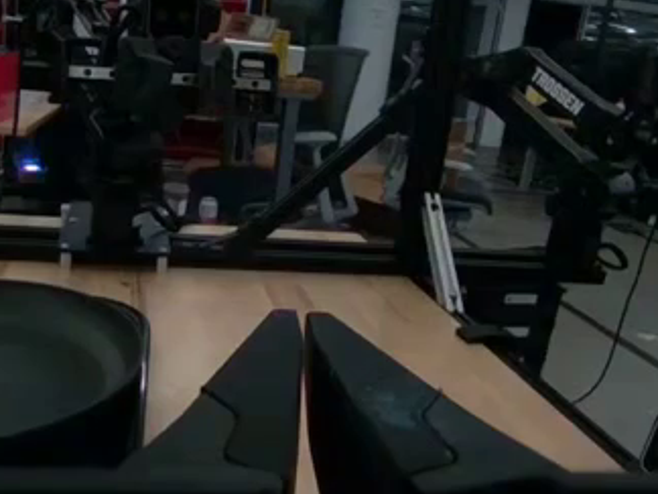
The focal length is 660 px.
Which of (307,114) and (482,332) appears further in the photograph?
(307,114)

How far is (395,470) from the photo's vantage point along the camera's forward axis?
6.7cm

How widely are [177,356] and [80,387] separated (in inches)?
3.81

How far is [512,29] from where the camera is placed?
5.100 metres

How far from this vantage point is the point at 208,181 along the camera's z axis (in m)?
2.408

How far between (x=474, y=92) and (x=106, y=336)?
67.3 centimetres

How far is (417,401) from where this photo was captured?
0.075m

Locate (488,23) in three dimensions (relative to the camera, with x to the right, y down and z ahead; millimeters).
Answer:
(1175, -1679, 5058)

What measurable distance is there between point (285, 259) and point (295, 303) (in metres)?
0.107

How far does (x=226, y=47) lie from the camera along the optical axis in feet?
1.803

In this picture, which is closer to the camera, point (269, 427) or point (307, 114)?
point (269, 427)

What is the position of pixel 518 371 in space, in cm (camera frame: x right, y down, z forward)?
(16.9, 11.2, 62.1)

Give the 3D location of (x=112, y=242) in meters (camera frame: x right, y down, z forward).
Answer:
(-0.243, -0.005, 0.715)

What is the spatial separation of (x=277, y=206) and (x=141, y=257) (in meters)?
0.169

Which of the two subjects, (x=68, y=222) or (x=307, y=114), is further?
(x=307, y=114)

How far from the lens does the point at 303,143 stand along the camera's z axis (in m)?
2.551

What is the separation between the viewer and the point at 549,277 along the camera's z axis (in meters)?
0.903

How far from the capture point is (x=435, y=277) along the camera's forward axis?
2.544ft

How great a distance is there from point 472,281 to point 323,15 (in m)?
4.327

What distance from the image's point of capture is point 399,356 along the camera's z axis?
0.612 m

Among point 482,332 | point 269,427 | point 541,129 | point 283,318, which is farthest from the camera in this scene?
point 541,129

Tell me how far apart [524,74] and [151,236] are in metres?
0.590

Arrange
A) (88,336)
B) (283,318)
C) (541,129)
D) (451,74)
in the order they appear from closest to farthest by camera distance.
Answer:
(283,318), (88,336), (451,74), (541,129)
